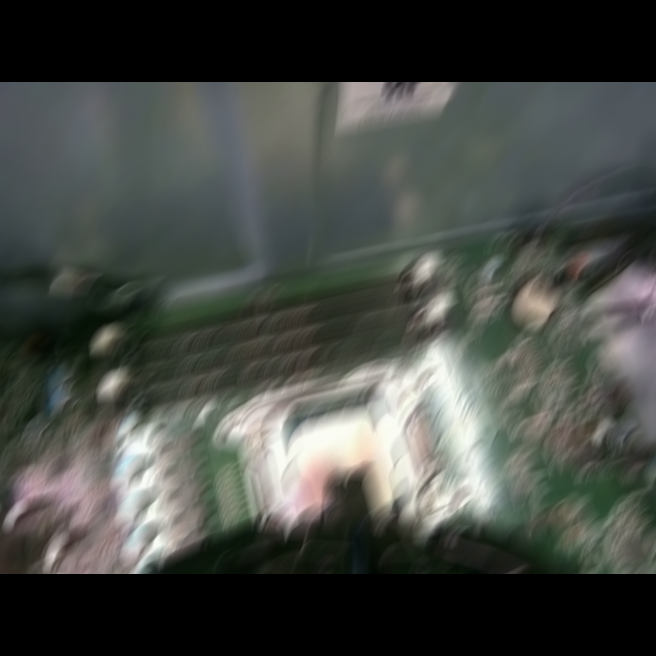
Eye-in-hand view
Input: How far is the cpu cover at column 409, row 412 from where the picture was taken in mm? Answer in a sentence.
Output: The cpu cover at column 409, row 412 sits 186 millimetres from the camera.
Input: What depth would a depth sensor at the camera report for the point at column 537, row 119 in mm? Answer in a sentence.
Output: Along the camera's viewing axis, the point at column 537, row 119 is 126 millimetres out.
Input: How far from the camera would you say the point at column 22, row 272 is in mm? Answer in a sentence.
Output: Seen from the camera, the point at column 22, row 272 lies at a depth of 139 millimetres.
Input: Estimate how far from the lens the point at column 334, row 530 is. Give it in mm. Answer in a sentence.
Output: Relative to the camera, the point at column 334, row 530 sits at a depth of 103 millimetres.
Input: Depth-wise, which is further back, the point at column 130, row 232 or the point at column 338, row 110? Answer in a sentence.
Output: Between the point at column 130, row 232 and the point at column 338, row 110, the one lying at greater depth is the point at column 130, row 232.
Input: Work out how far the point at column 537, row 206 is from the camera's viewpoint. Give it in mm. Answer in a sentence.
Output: Measured from the camera, the point at column 537, row 206 is 195 millimetres away.
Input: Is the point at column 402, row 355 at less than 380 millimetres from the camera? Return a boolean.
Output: true
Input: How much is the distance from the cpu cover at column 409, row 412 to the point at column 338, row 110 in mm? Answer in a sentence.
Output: The vector from the cpu cover at column 409, row 412 to the point at column 338, row 110 has a length of 130 millimetres.
